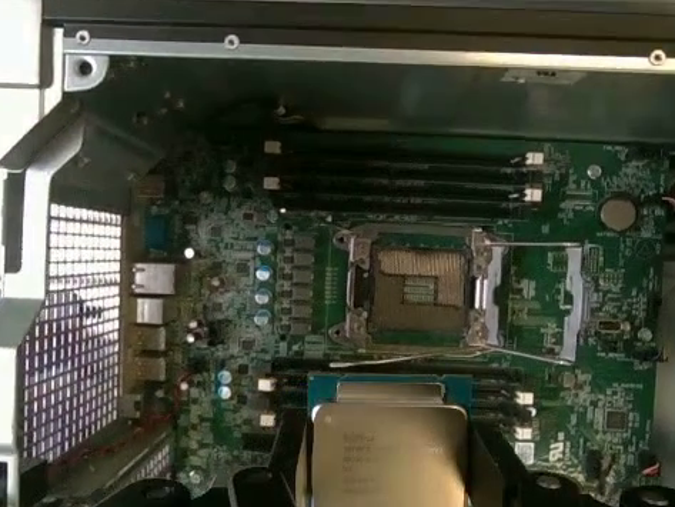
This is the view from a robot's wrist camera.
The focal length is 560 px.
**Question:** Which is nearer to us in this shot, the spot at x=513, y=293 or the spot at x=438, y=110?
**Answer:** The spot at x=438, y=110

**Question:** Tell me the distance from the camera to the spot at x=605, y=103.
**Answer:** 260 mm

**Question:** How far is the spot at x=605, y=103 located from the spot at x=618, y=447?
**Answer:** 203 mm

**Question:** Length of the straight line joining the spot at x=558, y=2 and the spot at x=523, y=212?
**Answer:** 165 mm

